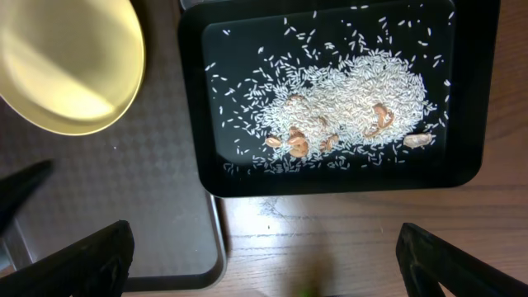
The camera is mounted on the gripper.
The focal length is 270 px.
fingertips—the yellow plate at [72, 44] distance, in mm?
323 millimetres
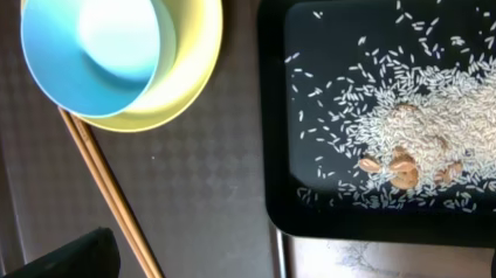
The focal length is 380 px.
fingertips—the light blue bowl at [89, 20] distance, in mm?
327 millimetres
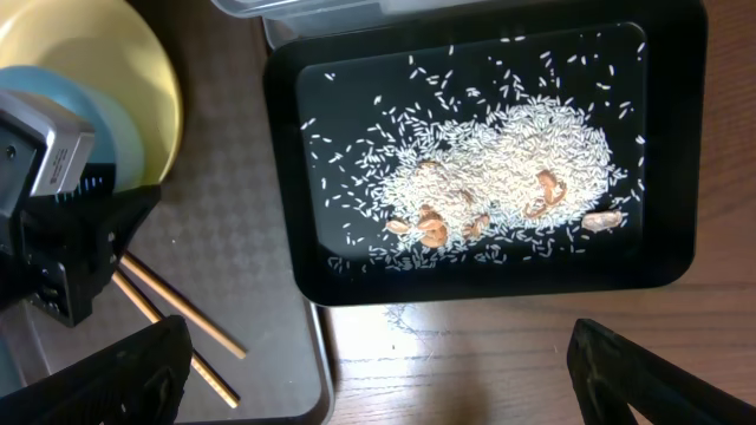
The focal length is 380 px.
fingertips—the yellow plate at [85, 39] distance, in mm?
348 millimetres
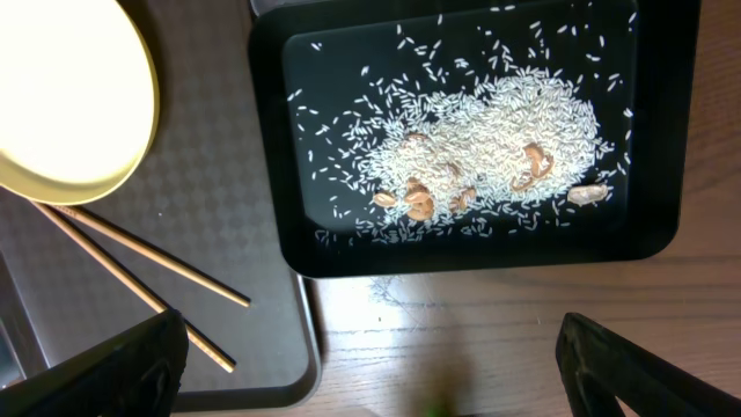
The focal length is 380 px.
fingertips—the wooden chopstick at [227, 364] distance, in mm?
309 millimetres
